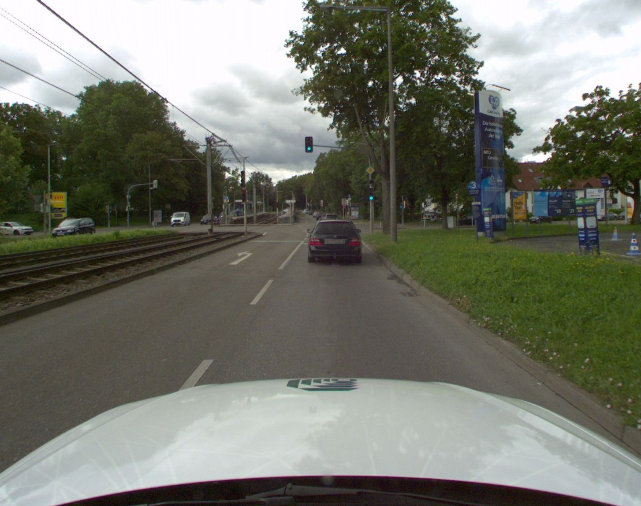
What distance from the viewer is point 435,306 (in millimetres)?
7484

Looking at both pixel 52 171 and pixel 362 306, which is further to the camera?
pixel 52 171

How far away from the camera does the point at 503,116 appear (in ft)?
82.0

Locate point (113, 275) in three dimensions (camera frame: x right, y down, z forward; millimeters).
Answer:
(-4989, 529, 10331)

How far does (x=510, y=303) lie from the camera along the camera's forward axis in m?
5.85

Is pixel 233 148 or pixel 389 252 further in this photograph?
pixel 233 148

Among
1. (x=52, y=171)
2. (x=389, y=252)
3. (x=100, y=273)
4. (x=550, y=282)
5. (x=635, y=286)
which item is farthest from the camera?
(x=52, y=171)

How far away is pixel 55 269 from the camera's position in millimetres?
11436

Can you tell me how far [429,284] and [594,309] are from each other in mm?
3726

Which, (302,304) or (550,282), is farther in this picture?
(302,304)

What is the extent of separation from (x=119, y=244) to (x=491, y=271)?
20.6 meters

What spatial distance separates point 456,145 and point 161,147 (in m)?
60.5

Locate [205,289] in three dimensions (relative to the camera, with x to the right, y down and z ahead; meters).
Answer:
(-2.48, 0.75, 9.23)

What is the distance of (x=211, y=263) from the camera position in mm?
14144

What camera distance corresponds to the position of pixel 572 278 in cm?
652

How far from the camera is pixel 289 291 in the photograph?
9.09 m

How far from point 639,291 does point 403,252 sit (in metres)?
8.50

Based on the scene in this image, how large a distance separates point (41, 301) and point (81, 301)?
0.74 m

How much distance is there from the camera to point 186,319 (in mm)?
6549

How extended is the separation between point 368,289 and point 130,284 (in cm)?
538

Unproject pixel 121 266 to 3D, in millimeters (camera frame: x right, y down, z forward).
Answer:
(-5628, 348, 12080)

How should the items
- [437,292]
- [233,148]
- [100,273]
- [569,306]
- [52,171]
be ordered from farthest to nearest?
1. [52,171]
2. [233,148]
3. [100,273]
4. [437,292]
5. [569,306]

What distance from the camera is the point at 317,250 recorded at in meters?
13.1
